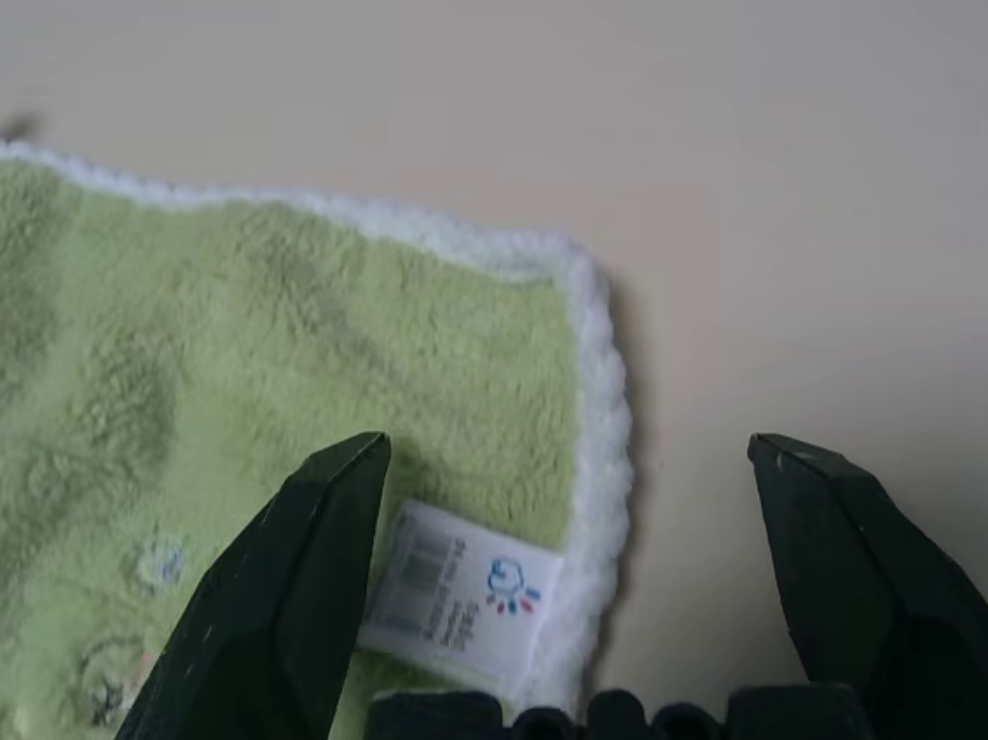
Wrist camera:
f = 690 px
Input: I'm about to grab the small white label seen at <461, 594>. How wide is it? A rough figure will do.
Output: 3 centimetres
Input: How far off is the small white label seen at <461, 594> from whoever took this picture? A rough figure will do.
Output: 13 centimetres
